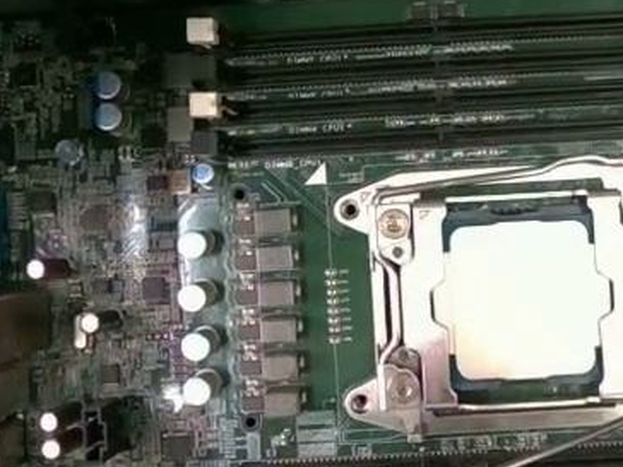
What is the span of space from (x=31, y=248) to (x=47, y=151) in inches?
1.14

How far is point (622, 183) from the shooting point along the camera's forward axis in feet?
0.598

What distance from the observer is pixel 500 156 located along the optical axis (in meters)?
0.188

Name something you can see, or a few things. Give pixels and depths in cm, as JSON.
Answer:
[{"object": "cpu cover", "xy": [401, 300], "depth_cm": 19.1}]

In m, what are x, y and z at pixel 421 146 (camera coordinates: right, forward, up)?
(0.032, 0.192, 0.025)

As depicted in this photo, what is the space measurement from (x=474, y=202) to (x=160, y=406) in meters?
0.108

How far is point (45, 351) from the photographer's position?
0.690ft

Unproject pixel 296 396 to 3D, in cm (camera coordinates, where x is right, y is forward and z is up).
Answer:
(-0.4, 19.3, -4.5)

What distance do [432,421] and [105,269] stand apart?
0.104m

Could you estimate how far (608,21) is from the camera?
18.2cm

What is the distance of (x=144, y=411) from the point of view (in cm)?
20.7

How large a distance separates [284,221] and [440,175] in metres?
0.046

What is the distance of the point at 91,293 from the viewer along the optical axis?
8.19 inches

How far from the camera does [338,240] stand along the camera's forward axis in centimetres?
19.7

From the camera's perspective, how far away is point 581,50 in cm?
18.4

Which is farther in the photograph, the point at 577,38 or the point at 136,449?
the point at 136,449
